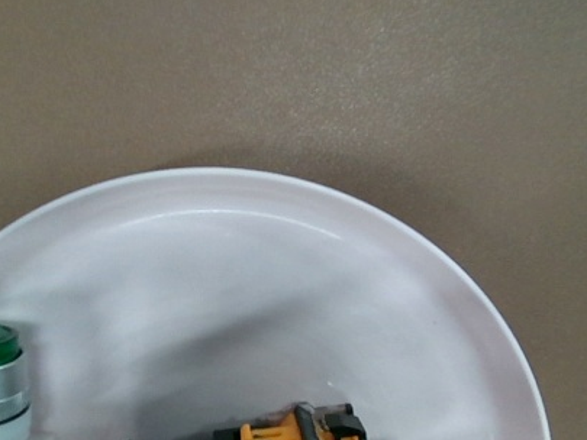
The surface at (299, 269) lies at a distance from the surface at (447, 193) of about 4.8cm.
The range from the camera to the surface at (281, 397) is 16.4cm.
The picture puts the surface at (107, 170) at a depth of 15.7cm.
Measured in 3D, the distance from the surface at (416, 235) to the surface at (281, 397) is 6.2cm.
The camera is separated from the surface at (299, 269) by 15.9cm.
Seen from the camera, the surface at (118, 368) lies at a depth of 15.9cm.
